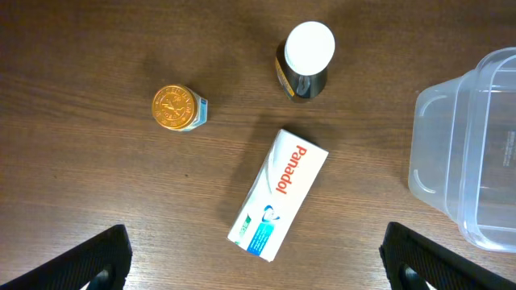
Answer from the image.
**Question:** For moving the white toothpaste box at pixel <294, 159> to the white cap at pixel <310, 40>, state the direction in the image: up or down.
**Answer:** up

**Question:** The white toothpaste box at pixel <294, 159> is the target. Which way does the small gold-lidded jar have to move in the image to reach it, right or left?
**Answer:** right

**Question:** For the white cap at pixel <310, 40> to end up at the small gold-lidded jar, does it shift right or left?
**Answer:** left

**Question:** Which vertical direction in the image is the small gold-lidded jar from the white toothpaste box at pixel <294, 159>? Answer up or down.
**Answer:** up

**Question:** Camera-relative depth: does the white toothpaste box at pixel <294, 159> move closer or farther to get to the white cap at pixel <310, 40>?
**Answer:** closer

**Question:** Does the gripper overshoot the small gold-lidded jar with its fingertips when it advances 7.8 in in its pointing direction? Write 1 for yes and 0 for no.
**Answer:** 1

